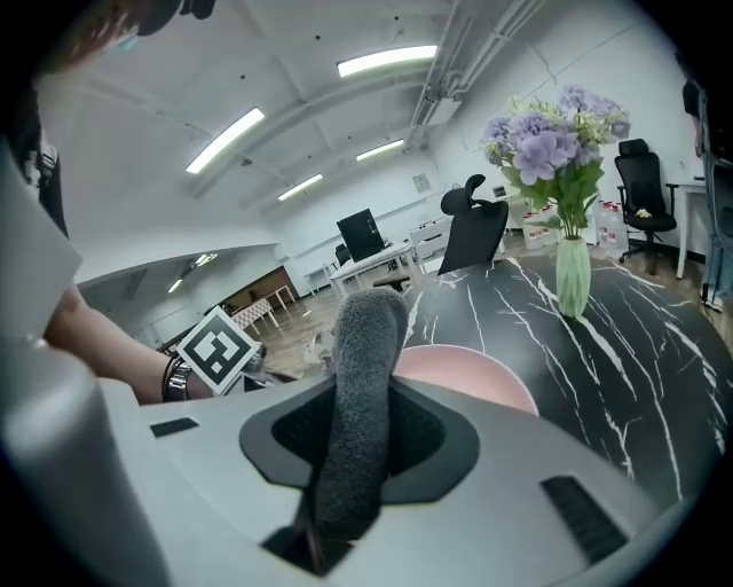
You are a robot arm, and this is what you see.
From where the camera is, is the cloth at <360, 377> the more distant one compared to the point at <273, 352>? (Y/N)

N

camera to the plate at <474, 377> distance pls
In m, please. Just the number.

0.19

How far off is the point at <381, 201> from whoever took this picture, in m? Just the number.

4.92

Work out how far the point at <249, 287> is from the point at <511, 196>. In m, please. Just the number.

7.30

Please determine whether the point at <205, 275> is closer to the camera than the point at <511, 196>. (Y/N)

N

